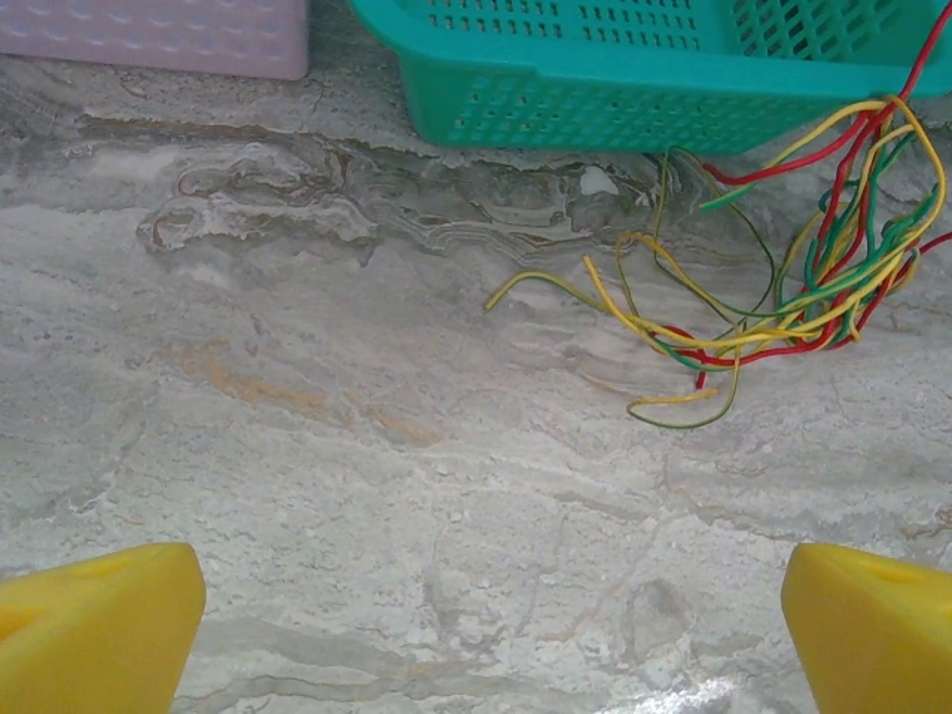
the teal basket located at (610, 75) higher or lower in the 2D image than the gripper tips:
higher
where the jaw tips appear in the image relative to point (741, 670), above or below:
above
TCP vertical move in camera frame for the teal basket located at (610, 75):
up
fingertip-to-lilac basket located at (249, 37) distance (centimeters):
26.3
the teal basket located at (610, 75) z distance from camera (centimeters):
20.2
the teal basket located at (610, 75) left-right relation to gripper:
right
